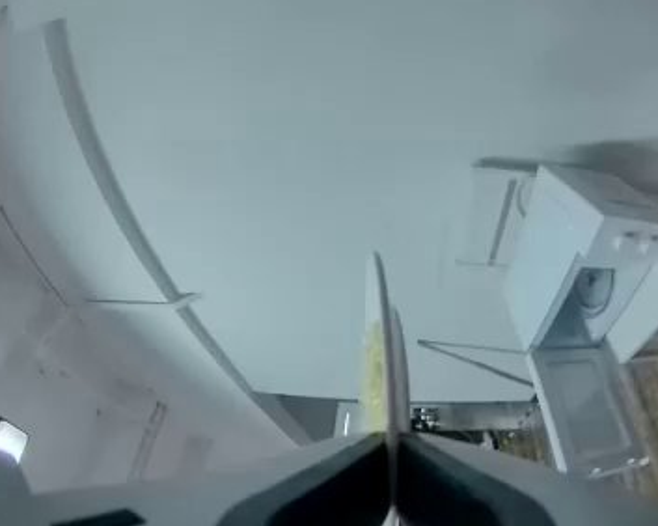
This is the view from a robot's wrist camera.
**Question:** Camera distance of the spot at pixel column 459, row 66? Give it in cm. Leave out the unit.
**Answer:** 54.7

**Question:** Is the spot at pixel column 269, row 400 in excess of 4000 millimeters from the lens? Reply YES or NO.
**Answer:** NO.

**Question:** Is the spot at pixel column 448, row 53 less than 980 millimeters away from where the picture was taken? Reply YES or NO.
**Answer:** YES.

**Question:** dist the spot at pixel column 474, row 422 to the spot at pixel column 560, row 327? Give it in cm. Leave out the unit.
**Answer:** 243.7

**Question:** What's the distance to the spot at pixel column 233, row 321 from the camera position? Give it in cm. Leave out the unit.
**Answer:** 141.1

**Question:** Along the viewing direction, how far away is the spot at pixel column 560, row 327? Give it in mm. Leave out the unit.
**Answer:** 597

